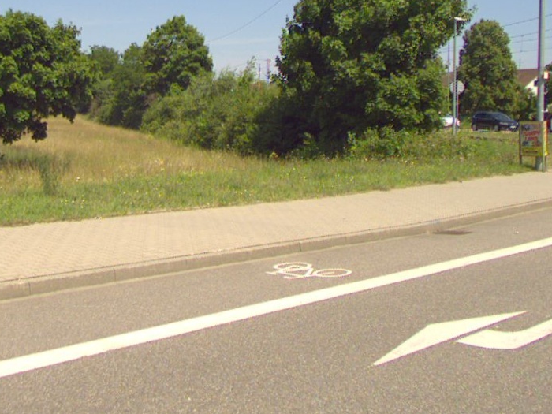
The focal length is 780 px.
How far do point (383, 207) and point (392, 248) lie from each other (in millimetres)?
3301

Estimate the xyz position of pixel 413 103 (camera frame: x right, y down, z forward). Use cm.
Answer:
(573, -432, 3561)

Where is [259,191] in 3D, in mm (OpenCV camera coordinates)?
(-307, -258, 13810)

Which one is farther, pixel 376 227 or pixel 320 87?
pixel 320 87

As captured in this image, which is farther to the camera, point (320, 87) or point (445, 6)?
point (320, 87)

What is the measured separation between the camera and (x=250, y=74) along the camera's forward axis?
210 ft

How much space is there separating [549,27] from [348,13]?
16738 mm

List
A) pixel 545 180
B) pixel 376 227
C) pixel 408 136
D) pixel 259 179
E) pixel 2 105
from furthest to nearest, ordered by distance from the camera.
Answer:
pixel 408 136 → pixel 2 105 → pixel 545 180 → pixel 259 179 → pixel 376 227

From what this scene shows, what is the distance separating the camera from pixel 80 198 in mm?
10953

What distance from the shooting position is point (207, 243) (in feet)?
29.9

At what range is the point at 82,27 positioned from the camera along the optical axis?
3184cm

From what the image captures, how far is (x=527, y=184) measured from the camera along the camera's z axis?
18071 mm

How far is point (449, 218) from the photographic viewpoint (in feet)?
42.3

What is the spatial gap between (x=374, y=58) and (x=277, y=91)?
1331cm

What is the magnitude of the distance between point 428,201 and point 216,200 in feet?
12.9

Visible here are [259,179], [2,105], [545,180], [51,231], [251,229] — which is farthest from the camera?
[2,105]

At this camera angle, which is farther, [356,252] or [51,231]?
[356,252]

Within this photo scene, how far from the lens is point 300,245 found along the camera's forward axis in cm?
982

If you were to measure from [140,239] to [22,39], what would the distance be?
22.3 metres

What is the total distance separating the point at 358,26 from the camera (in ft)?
122

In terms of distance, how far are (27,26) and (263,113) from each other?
715 inches

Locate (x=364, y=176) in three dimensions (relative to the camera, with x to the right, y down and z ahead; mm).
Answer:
(1744, -638, 16933)

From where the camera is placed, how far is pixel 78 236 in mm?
8762
